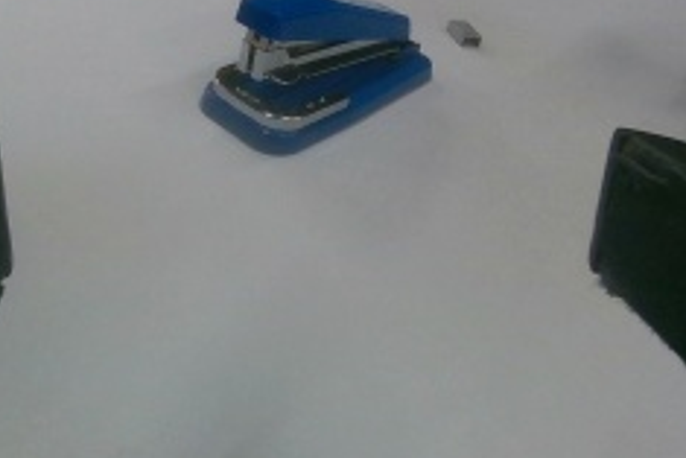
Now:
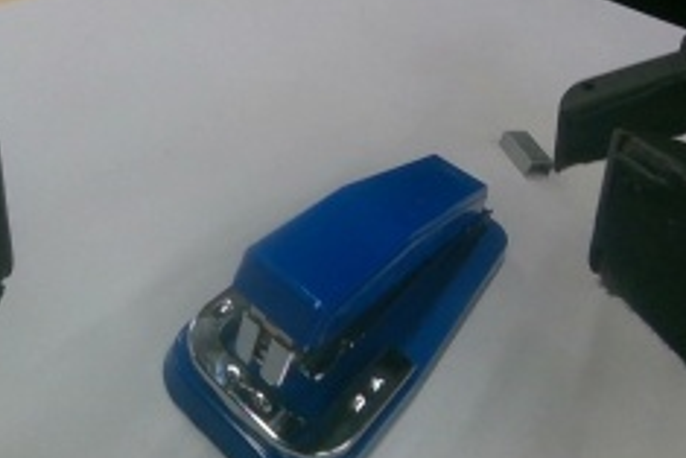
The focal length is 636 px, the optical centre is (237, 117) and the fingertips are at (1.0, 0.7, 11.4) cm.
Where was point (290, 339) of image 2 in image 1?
[265, 41]
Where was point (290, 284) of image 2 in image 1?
[263, 7]
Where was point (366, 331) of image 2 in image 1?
[318, 72]
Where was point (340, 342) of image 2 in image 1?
[299, 68]
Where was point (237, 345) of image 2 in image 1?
[239, 65]
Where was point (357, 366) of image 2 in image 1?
[311, 90]
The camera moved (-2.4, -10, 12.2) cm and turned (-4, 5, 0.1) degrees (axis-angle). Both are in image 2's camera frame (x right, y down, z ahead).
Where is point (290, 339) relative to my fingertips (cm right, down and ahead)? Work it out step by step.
Same point in image 1: (265, 41)
Lens distortion: small
Corrected for the turn = (265, 41) rotated by (4, -5, -0.1) degrees = (209, -5)
Parallax in y = -5 - 339 = -344 px
Pixels from centre = -5 - 117 = -122 px
Depth = (focal length × move down - pixels from centre × move ahead) / parallax = (636 × (-10) - (-122) × 12.2) / (-344) = (-6360 - (-1488.4)) / (-344) = -4871.6 / (-344) = 14.2 cm
Right of the camera = (x - centre x) × depth / focal length = (290 - 237) × 14.2 / 636 = 1.2 cm
Down from the camera = (y - centre y) × depth / focal length = (339 - 117) × 14.2 / 636 = 5.0 cm
Offset = (right, down, depth) - fingertips = (1.2, 5.0, 14.2) - (1.0, 0.7, 11.4) = (0.2, 4.3, 2.8) cm
Between the fingers? no
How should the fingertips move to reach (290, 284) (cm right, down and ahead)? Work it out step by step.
Same point in image 1: (263, 7)
Lens distortion: small
Corrected for the turn = (263, 7) rotated by (4, -5, -0.1) degrees = (207, -39)
Parallax in y = -39 - 284 = -323 px
Pixels from centre = -39 - 117 = -156 px
Depth = (focal length × move down - pixels from centre × move ahead) / parallax = (636 × (-10) - (-156) × 12.2) / (-323) = (-6360 - (-1903.2)) / (-323) = -4456.8 / (-323) = 13.8 cm
Right of the camera = (x - centre x) × depth / focal length = (290 - 237) × 13.8 / 636 = 1.2 cm
Down from the camera = (y - centre y) × depth / focal length = (284 - 117) × 13.8 / 636 = 3.6 cm
Offset = (right, down, depth) - fingertips = (1.2, 3.6, 13.8) - (1.0, 0.7, 11.4) = (0.2, 2.9, 2.4) cm
Between the fingers? no
